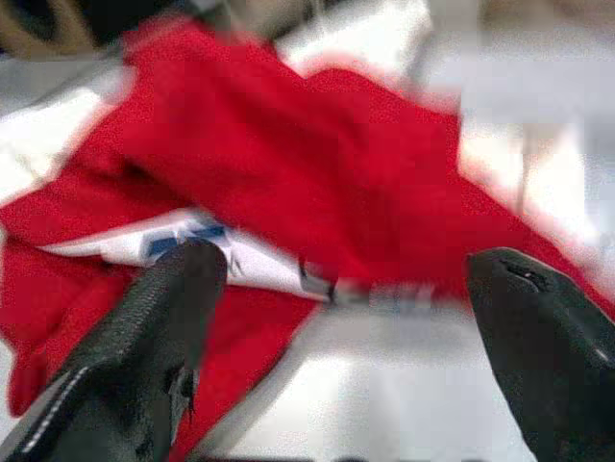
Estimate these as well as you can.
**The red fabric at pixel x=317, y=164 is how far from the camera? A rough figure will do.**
7 inches

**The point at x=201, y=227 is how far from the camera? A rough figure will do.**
7 inches

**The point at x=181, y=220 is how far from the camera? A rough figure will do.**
7 inches

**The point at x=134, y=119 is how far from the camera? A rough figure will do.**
7 inches

